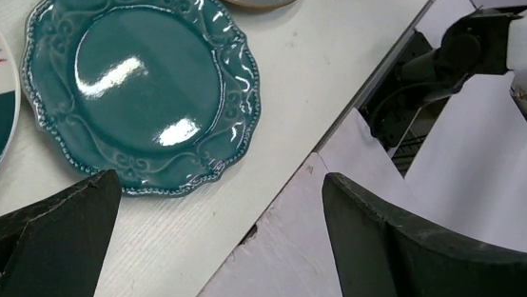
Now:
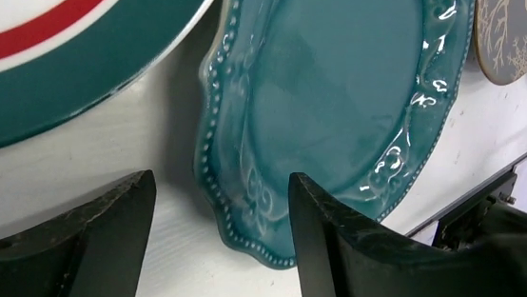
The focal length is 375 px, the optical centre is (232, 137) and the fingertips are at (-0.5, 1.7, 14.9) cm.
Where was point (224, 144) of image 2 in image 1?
[81, 150]
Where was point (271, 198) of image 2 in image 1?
[147, 162]
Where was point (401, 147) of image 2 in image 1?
[233, 86]
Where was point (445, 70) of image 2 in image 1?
[220, 29]
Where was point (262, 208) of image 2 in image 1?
[139, 169]
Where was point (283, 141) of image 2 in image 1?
[133, 130]
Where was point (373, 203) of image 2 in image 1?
[235, 127]
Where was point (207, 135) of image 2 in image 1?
[64, 150]
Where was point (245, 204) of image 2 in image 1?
[121, 171]
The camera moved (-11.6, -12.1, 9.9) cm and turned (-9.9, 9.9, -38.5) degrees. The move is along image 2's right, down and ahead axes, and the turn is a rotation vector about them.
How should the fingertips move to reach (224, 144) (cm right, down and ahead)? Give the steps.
Same point in image 1: (81, 150)
Lens distortion: small
Without the rotation = (81, 150) rotated by (9.9, -9.9, 38.5) degrees = (49, -44)
Disparity in y = -44 - 144 = -188 px
Pixels from centre = -44 - 137 = -181 px
Depth = (focal length * move down - pixels from centre * move ahead) / disparity = (375 * (-12.1) - (-181) * 9.9) / (-188) = (-4537.5 - (-1791.9)) / (-188) = -2745.6 / (-188) = 14.6 cm
Right of the camera = (x - centre x) * depth / focal length = (224 - 232) * 14.6 / 375 = -0.3 cm
Down from the camera = (y - centre y) * depth / focal length = (144 - 137) * 14.6 / 375 = 0.3 cm
From the fingertips = (right, down, depth) - fingertips = (-0.3, 0.3, 14.6) - (-0.5, 1.7, 14.9) = (0.2, -1.4, -0.3) cm
If I closed now, would that point be between the fingertips? maybe
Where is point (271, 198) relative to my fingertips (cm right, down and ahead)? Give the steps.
Same point in image 1: (147, 162)
Lens distortion: small
Without the rotation = (147, 162) rotated by (9.9, -9.9, 38.5) degrees = (103, 16)
Disparity in y = 16 - 198 = -182 px
Pixels from centre = 16 - 137 = -121 px
Depth = (focal length * move down - pixels from centre * move ahead) / disparity = (375 * (-12.1) - (-121) * 9.9) / (-182) = (-4537.5 - (-1197.9)) / (-182) = -3339.6 / (-182) = 18.3 cm
Right of the camera = (x - centre x) * depth / focal length = (271 - 232) * 18.3 / 375 = 1.9 cm
Down from the camera = (y - centre y) * depth / focal length = (198 - 137) * 18.3 / 375 = 3.0 cm
From the fingertips = (right, down, depth) - fingertips = (1.9, 3.0, 18.3) - (-0.5, 1.7, 14.9) = (2.4, 1.3, 3.4) cm
If I closed now, would that point be between the fingertips? no
